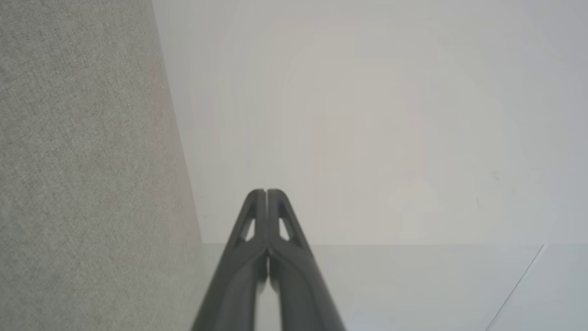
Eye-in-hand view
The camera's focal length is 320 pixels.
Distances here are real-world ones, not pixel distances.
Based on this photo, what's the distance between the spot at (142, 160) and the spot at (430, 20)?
approx 42.8 cm
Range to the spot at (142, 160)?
Depth: 30.3 cm.
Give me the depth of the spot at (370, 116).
53.8 cm.
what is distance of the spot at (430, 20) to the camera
The depth is 46.1 cm.
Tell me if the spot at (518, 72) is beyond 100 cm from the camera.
no
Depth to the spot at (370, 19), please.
46.4 cm or so.
